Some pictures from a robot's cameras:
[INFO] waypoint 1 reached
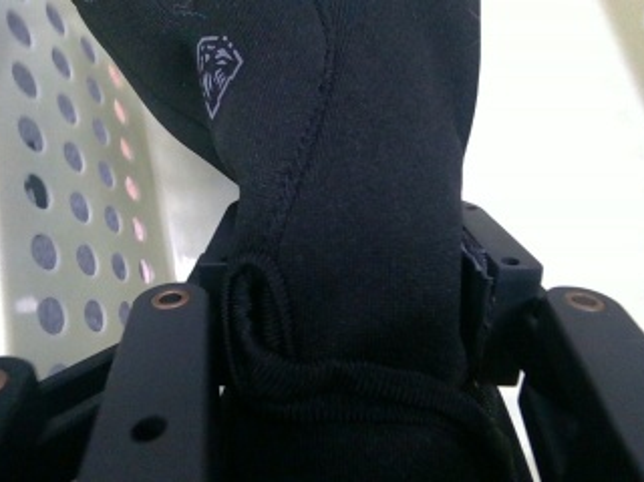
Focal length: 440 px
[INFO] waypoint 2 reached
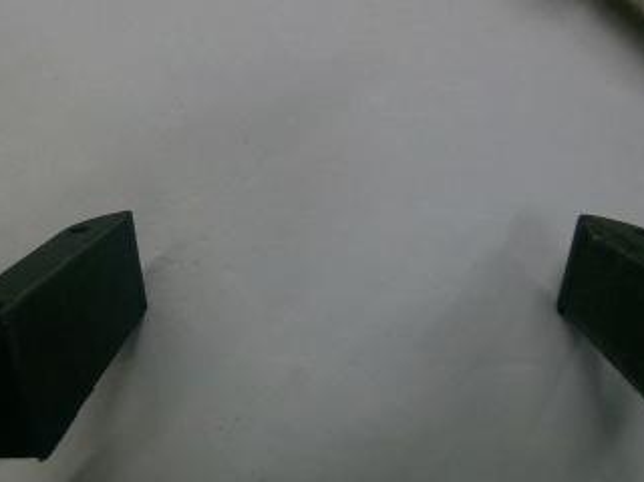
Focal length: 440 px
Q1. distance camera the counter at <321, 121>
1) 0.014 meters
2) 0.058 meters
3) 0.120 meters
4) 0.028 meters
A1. 3

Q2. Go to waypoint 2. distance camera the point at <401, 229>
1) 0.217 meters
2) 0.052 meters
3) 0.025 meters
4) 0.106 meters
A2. 4

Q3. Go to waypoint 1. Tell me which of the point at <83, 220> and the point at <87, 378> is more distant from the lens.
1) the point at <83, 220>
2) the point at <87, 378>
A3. 1

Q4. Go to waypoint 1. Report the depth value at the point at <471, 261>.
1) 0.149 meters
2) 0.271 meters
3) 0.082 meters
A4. 3

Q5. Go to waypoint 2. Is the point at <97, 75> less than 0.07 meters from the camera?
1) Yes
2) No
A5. 2

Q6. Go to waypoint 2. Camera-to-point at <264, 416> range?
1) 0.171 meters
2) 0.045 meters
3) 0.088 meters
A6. 3

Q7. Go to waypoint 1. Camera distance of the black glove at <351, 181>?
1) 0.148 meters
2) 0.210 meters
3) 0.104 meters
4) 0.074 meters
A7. 4

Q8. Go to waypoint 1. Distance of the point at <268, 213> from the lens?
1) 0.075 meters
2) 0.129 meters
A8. 1

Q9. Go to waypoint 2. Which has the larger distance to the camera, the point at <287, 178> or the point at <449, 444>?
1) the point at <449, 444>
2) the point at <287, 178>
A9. 2

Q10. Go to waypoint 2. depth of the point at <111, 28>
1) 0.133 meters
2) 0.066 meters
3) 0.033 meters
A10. 1

